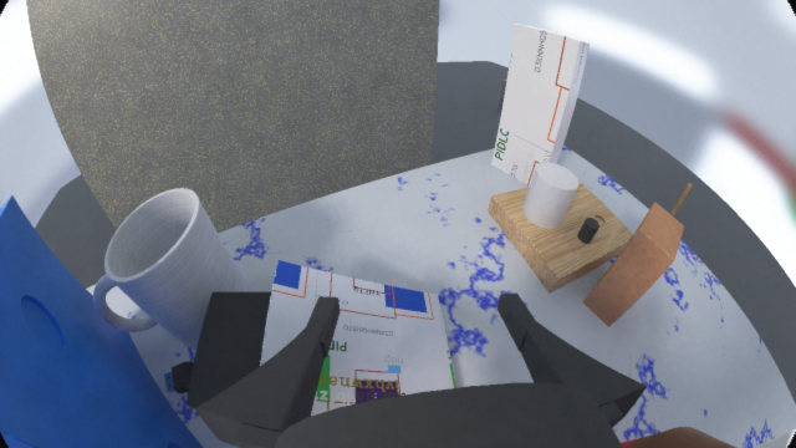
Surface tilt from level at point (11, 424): 90 degrees
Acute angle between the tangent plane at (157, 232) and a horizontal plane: 90 degrees
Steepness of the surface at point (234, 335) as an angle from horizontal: 0 degrees
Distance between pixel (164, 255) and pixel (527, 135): 30.5 cm
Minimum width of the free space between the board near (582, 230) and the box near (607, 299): 0.7 cm
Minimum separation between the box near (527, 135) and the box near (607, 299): 11.3 cm
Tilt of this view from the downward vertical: 46 degrees
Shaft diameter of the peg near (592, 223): 1.4 cm
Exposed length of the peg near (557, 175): 4.0 cm
